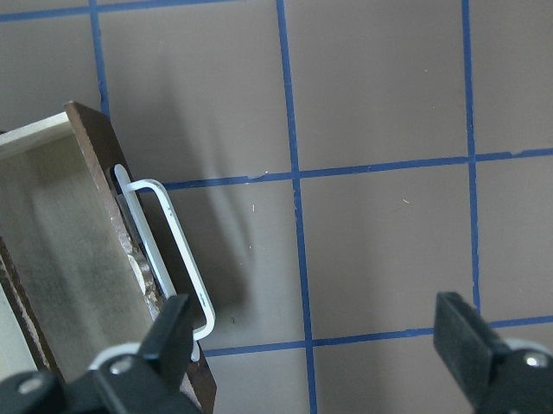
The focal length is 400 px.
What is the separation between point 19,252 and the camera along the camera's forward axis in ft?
1.353

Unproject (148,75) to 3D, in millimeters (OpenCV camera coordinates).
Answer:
(-174, -167, 519)

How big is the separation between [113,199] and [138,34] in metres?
0.271

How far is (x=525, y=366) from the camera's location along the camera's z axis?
0.322 ft

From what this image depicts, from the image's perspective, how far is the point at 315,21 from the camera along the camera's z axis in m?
0.519

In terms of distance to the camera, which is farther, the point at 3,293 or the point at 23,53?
the point at 23,53

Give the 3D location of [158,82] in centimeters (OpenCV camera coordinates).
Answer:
(-16.1, -15.9, 52.0)

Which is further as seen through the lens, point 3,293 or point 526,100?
point 526,100

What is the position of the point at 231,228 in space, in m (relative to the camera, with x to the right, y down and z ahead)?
(-0.070, 0.031, 0.543)

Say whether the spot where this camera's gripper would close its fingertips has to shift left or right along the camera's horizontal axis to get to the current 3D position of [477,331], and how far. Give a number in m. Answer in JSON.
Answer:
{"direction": "right", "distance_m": 0.045}

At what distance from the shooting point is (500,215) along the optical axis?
0.553 m

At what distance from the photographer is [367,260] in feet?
1.815

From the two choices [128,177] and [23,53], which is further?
[23,53]

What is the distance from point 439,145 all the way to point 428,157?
0.022m

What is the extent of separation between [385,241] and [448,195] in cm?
10.5

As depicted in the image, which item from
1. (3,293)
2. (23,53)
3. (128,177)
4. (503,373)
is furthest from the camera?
(23,53)

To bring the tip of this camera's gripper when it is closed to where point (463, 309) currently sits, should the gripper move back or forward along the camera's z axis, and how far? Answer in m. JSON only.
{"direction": "back", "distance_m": 0.028}

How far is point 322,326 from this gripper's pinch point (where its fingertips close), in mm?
424

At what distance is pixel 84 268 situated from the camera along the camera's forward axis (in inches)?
16.51

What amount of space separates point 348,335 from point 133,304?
0.968 feet

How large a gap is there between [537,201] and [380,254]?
22.7cm

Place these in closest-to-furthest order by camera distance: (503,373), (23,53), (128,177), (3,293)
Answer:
(503,373)
(3,293)
(128,177)
(23,53)

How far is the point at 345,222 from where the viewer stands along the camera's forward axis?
54.7 cm

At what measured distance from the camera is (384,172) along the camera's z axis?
0.541m

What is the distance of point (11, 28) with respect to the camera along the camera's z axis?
1.662 feet

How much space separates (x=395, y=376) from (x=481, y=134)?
356mm

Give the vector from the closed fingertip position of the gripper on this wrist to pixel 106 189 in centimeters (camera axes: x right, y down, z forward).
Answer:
(-16.4, -5.3, 18.9)
